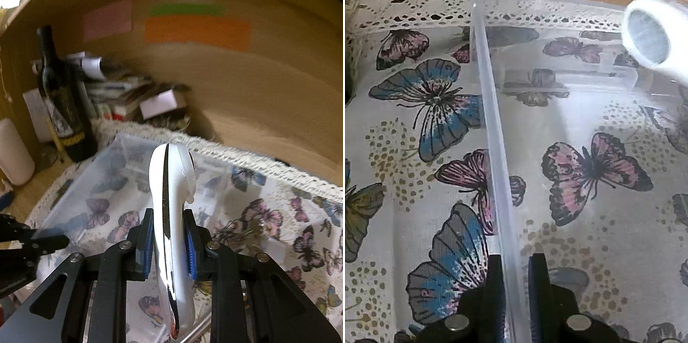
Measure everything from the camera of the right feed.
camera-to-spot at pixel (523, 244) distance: 16.8 centimeters
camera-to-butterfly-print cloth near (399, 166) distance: 18.4 centimeters
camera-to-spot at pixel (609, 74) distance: 25.0 centimeters
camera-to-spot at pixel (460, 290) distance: 14.8 centimeters
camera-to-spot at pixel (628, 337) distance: 14.4 centimeters
